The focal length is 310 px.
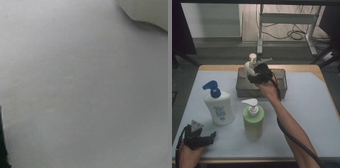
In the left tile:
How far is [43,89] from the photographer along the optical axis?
115 millimetres

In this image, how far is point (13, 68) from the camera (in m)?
0.120

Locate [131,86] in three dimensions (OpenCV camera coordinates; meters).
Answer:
(0.017, 0.001, 0.113)

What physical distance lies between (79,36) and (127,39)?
19 millimetres

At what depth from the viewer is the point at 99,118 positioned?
107 mm

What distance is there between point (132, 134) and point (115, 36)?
42 mm

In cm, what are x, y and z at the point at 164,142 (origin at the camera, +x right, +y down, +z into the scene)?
(2.7, 2.0, 10.1)

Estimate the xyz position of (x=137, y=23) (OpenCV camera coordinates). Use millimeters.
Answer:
(22, -24, 128)

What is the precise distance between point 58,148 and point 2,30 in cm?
5.5

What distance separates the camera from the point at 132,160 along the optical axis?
99 mm

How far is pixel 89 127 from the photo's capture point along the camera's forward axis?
10.6 centimetres

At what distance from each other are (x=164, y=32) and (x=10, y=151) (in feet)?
0.242

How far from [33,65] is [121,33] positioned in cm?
3.6

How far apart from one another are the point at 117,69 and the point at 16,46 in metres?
0.040

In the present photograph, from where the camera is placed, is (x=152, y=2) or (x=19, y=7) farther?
(x=19, y=7)

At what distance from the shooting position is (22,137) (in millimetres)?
106

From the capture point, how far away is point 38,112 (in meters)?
0.110

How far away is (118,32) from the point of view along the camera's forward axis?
12.6 cm

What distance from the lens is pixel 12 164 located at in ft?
0.332

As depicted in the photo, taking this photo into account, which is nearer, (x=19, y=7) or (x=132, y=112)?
(x=132, y=112)
